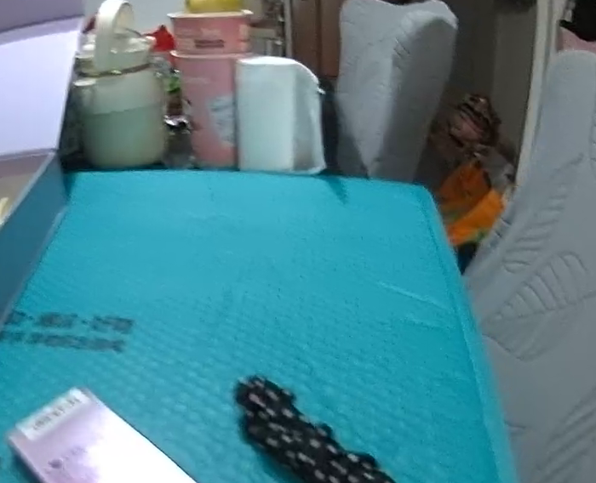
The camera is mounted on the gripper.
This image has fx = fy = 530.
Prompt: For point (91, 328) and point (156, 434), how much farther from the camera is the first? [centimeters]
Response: 7

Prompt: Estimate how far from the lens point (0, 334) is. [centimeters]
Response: 30

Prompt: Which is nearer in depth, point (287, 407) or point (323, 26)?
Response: point (287, 407)

